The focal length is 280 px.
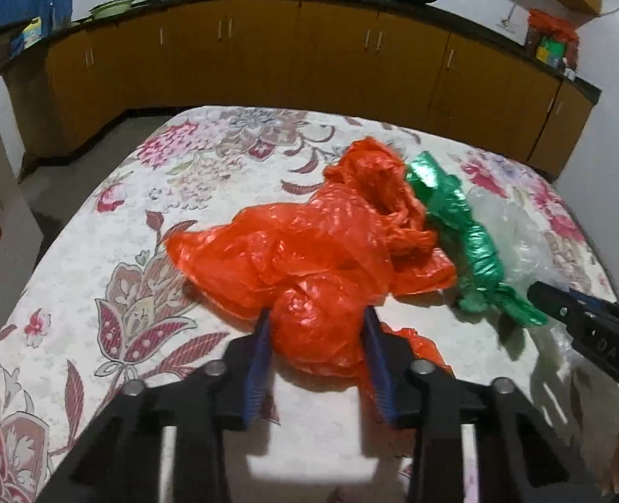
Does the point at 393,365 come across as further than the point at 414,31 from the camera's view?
No

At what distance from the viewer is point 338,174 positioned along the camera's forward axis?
169 millimetres

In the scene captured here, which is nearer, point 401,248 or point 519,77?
point 401,248

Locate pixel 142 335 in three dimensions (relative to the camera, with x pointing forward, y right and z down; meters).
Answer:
(0.125, -0.089, 0.045)

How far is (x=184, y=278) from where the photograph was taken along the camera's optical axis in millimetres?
152

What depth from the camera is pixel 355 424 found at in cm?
10.8

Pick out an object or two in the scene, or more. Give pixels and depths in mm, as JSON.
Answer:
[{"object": "orange bag", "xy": [316, 255], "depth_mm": 130}]

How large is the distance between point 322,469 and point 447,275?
0.12 meters

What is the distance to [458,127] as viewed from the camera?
1335 millimetres

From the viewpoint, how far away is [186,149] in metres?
0.25

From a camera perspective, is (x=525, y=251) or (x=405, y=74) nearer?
(x=525, y=251)

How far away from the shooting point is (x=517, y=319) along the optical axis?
0.12m

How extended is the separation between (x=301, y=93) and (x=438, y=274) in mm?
1463

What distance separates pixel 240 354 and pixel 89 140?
181.3cm

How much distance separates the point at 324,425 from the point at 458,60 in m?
1.60

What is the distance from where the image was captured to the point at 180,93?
1345 mm

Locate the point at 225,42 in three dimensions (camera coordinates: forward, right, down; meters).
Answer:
(1.120, -0.451, -1.086)

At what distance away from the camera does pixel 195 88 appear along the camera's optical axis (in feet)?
4.34
